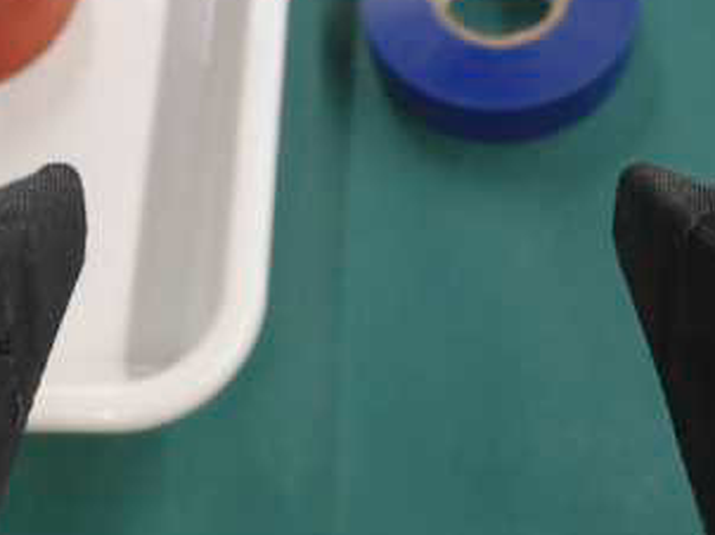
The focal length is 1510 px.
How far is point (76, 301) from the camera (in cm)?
39.3
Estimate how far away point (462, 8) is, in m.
0.424
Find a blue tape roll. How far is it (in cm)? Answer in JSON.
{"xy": [488, 88], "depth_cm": 39.2}
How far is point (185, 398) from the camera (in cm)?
33.4
